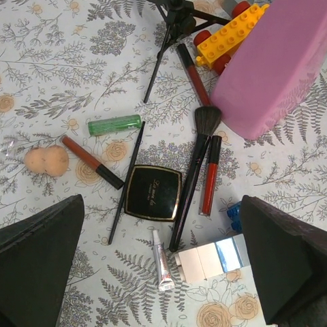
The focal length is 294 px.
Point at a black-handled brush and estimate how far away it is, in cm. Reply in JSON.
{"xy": [194, 170], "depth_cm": 36.8}
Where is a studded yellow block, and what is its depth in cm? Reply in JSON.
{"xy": [228, 34], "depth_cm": 39.0}
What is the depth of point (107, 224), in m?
0.366
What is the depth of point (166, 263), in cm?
35.1
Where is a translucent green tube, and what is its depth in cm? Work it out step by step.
Location: (114, 124)
Edge pixels: (89, 129), (142, 121)
Size in pixels = sqrt((142 - 89)^2 + (129 - 121)^2) = 54 px
Actual size: about 7.0 cm
Distance from the camera = focal length * actual size / size in pixels = 294 * 7.0 / 54 = 38.1 cm
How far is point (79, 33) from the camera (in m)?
0.435
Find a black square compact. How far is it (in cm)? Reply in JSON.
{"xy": [151, 192], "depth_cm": 35.5}
